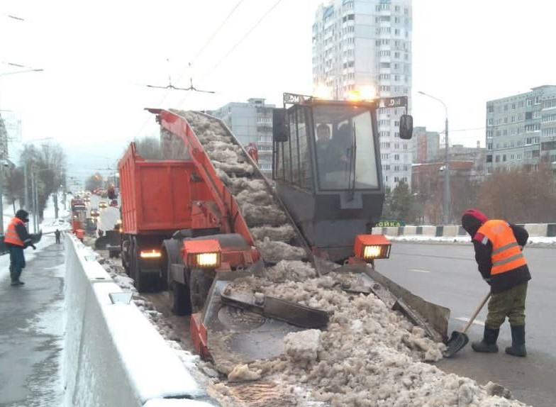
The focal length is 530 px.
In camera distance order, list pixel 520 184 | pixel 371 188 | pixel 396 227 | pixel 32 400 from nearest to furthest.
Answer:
1. pixel 32 400
2. pixel 371 188
3. pixel 396 227
4. pixel 520 184

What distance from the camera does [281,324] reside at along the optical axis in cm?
532

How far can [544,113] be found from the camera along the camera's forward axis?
78.0m

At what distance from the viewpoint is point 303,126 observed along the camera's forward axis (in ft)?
22.8

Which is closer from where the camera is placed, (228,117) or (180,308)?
(180,308)

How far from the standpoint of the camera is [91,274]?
18.5 feet

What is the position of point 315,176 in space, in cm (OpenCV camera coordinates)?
(47, -34, 675)

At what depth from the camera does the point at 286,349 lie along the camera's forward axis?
470cm

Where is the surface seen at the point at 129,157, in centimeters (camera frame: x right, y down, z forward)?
(-301, -94, 1072)

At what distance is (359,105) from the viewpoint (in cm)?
703

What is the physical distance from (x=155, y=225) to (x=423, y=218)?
55.2m

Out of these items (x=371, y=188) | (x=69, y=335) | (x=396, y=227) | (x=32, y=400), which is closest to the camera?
(x=32, y=400)

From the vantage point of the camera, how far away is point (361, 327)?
16.4ft

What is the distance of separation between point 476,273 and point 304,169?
23.6 ft

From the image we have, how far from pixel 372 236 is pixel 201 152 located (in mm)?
3278

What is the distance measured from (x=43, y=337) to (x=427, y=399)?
513cm

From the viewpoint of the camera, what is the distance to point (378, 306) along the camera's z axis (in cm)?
543

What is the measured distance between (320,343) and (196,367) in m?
1.38

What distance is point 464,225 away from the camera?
19.6 ft

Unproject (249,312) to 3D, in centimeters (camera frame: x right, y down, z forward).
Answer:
(-29, 113, 548)

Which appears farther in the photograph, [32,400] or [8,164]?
[8,164]

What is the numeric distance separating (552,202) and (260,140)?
77.3 feet

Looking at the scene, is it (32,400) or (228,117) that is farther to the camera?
(228,117)
